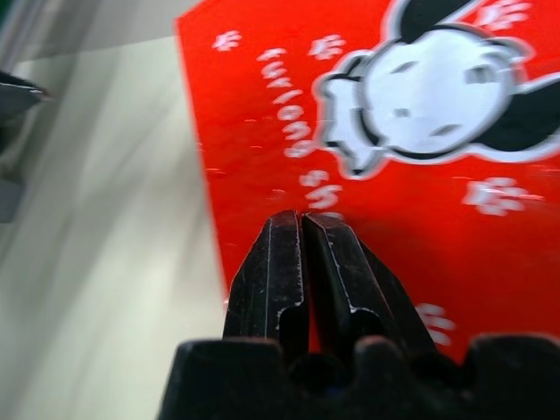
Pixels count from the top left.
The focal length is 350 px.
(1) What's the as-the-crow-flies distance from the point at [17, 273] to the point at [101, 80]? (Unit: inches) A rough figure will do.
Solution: 7in
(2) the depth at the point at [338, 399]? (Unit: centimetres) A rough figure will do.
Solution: 5cm
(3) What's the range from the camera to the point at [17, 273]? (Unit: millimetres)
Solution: 281mm
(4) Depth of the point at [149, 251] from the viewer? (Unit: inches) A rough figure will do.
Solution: 9in
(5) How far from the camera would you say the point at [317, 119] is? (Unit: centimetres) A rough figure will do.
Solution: 13cm
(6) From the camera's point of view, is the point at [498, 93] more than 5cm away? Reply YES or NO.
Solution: YES
